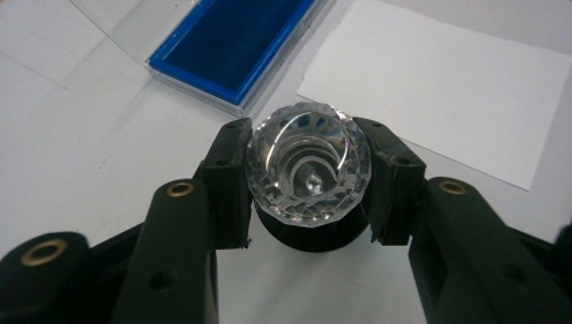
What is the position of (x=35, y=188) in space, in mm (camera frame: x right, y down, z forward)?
(-174, 18, 202)

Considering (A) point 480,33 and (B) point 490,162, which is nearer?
(B) point 490,162

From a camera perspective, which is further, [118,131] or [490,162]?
[118,131]

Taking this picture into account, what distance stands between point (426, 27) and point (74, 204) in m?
0.28

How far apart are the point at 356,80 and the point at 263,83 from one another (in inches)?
2.54

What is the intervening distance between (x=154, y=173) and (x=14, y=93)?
16.0 centimetres

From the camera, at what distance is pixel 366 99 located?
0.20 meters

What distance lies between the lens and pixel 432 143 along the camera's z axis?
177mm

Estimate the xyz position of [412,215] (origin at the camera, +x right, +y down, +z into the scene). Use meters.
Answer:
(0.035, 0.015, 0.082)

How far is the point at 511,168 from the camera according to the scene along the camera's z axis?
6.53 inches

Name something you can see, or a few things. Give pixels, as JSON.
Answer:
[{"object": "stamp", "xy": [308, 162]}]

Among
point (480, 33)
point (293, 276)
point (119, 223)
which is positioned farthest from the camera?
point (480, 33)

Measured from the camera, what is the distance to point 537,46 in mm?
194

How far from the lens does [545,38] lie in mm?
196

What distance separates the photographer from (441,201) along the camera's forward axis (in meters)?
0.07

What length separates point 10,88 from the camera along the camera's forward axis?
245mm

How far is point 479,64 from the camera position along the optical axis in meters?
0.20

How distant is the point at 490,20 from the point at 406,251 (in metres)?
0.18
